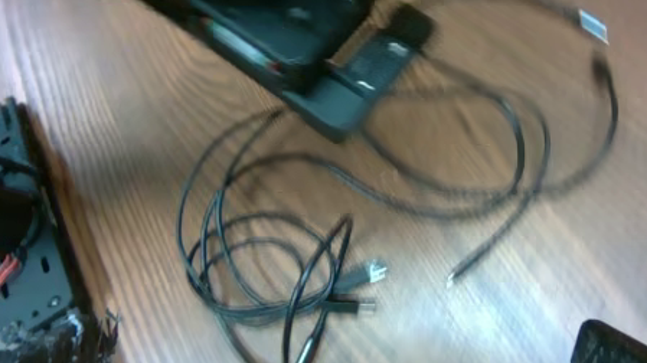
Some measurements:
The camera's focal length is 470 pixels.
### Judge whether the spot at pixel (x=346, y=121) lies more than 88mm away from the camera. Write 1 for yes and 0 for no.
1

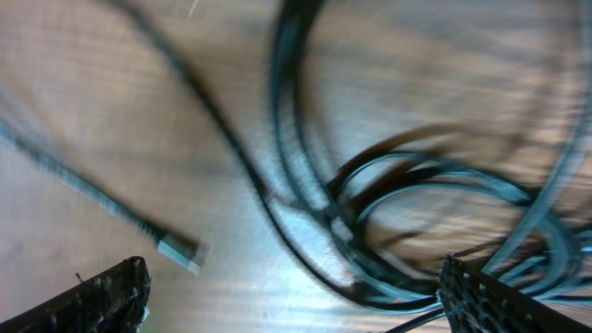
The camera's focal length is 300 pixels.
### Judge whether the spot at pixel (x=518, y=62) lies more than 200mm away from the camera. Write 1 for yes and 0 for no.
0

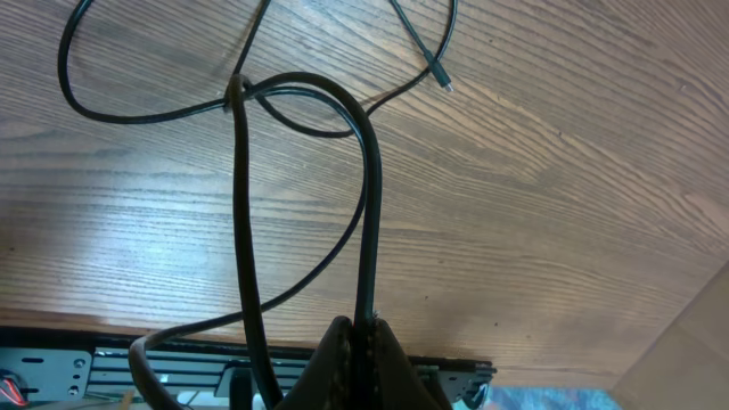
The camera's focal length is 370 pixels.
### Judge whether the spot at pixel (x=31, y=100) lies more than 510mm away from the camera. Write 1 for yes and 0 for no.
0

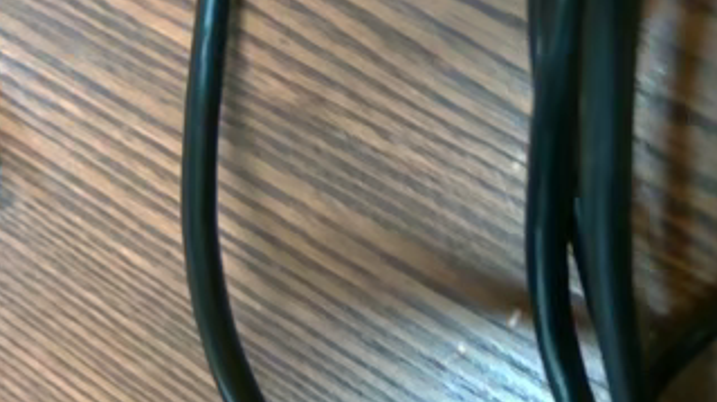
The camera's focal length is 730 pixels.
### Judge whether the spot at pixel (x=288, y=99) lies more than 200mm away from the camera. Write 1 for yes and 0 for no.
0

